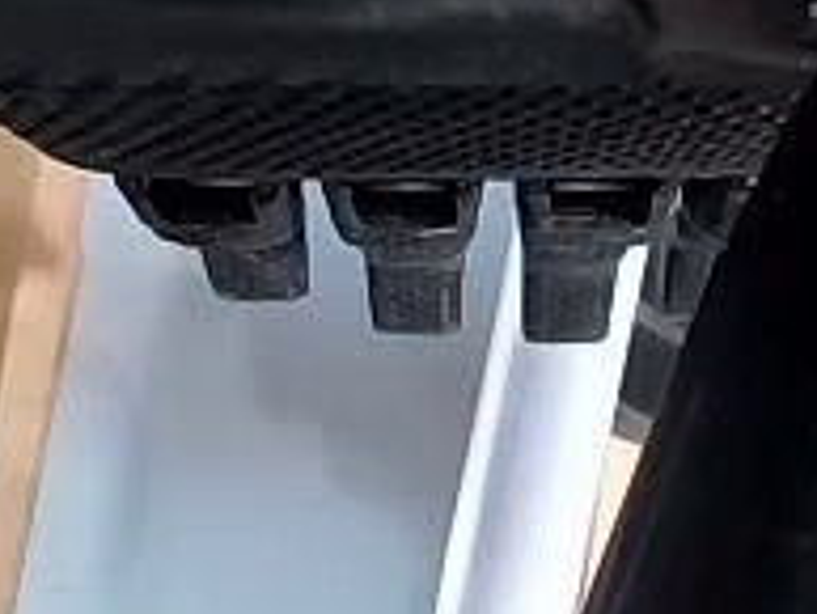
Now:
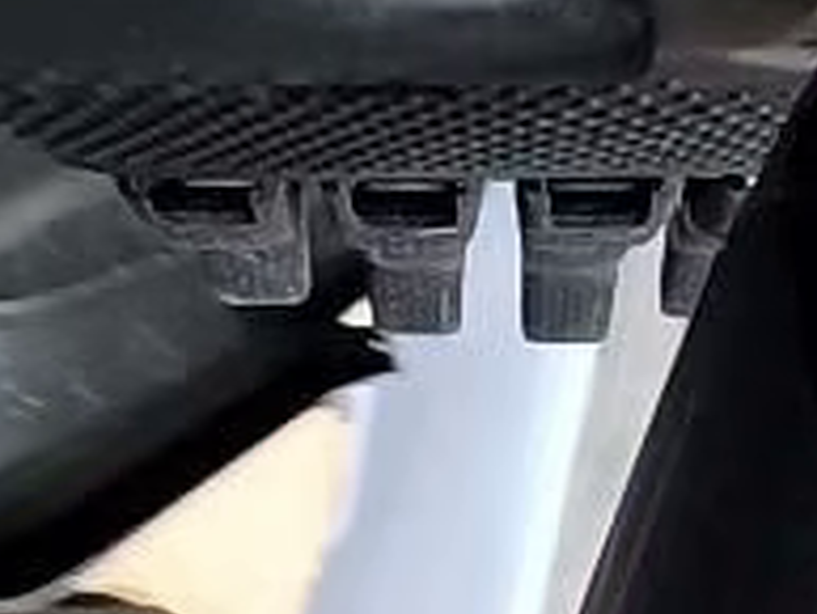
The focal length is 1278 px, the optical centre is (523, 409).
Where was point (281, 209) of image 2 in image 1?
on the gripper
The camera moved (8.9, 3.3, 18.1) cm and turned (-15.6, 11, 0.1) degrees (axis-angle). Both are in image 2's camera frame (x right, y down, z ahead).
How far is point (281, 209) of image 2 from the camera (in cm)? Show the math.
In image 1: it moves with the camera, so can't triangulate
Depth by eye ≈ 14.3 cm
